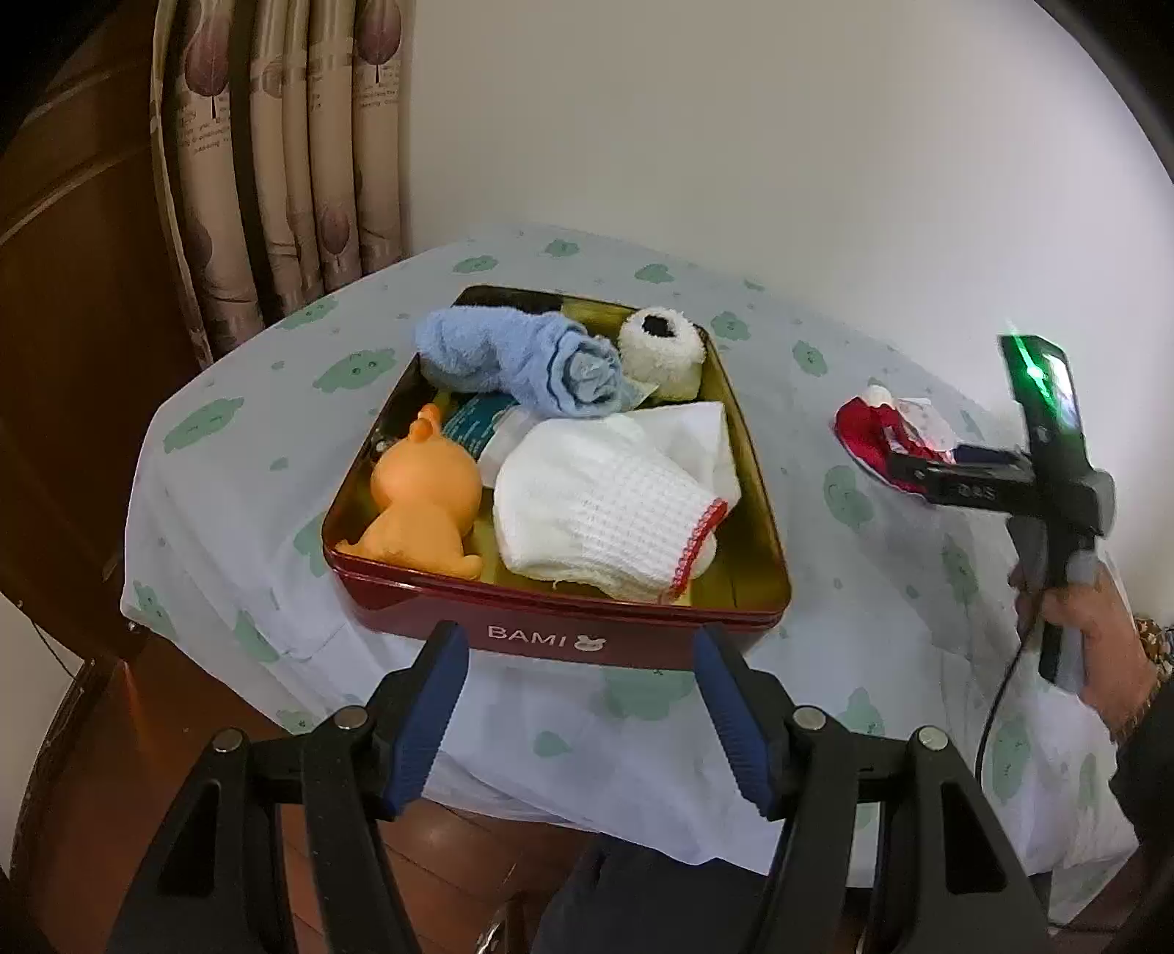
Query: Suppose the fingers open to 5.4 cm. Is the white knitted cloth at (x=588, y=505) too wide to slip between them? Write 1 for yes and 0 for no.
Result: 1
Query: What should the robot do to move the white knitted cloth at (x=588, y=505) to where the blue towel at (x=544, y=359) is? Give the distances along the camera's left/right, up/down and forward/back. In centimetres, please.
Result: 1.9 cm left, 6.4 cm up, 1.4 cm forward
